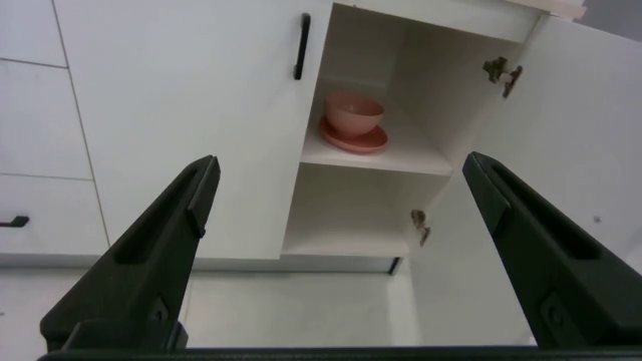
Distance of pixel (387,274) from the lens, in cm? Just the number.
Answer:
95.8
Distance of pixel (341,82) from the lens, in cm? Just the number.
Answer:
105.1
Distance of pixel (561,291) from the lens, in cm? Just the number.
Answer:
8.0
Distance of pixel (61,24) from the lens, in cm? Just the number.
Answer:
45.9
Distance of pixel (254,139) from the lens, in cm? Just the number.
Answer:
60.8
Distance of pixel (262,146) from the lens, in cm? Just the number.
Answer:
61.9
